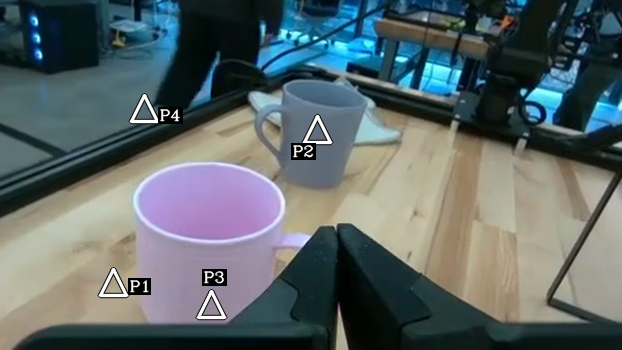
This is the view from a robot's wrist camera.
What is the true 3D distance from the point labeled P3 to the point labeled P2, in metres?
0.226

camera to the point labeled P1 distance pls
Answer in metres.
0.287

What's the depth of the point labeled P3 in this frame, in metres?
0.224

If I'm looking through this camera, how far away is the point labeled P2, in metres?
0.407

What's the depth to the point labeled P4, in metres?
2.585

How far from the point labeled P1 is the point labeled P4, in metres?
2.530

